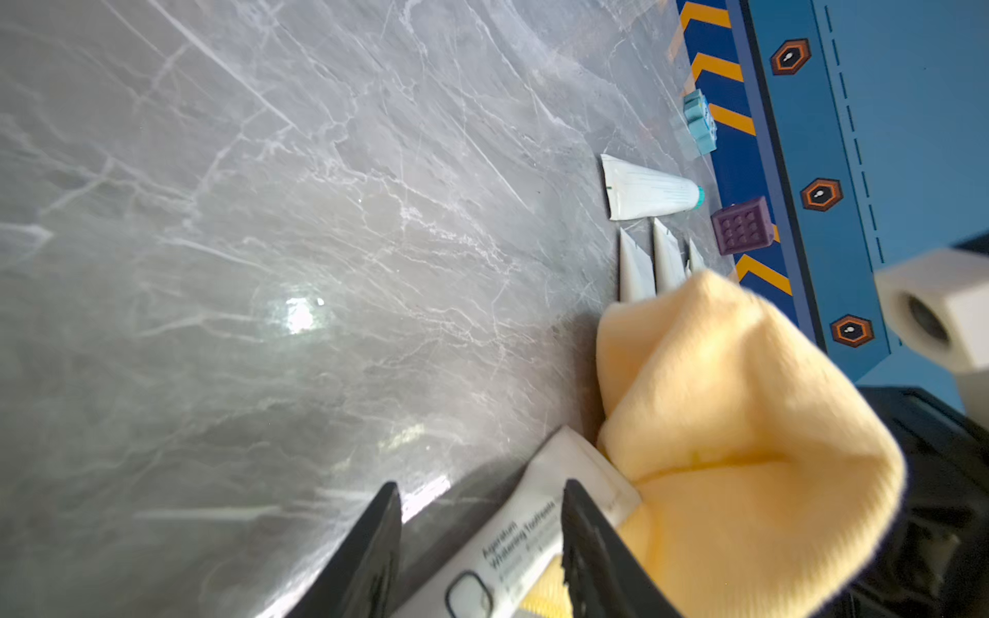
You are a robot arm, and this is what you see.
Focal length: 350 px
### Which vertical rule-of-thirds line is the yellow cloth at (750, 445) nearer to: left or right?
Right.

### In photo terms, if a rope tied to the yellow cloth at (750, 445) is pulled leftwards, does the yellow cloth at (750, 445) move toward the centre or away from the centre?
Toward the centre.

